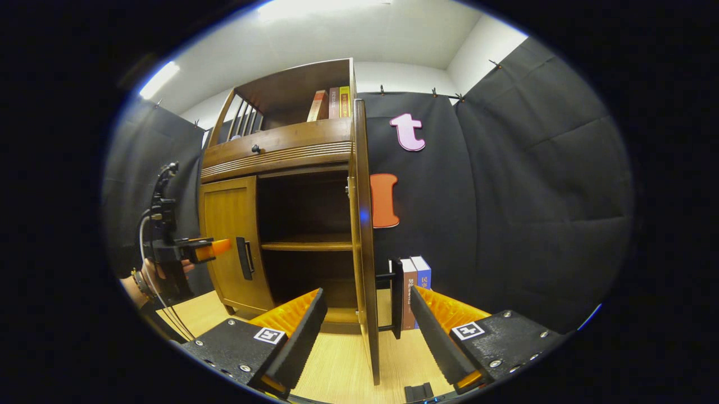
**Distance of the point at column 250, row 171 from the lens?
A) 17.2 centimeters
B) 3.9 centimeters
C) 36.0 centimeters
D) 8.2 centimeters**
C)

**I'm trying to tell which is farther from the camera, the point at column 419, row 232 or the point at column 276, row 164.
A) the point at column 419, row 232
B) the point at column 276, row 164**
A)

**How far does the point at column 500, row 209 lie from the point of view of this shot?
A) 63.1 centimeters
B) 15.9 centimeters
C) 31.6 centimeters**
A)

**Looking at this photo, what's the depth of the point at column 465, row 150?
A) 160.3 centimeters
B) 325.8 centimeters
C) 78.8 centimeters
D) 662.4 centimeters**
C)

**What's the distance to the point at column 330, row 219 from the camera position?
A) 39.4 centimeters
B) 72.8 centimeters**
B)

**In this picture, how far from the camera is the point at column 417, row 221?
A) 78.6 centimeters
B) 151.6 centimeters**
A)

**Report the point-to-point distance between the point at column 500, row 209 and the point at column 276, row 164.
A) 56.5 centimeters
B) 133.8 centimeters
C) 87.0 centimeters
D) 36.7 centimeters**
C)

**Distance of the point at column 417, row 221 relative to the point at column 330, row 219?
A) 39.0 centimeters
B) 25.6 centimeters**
A)

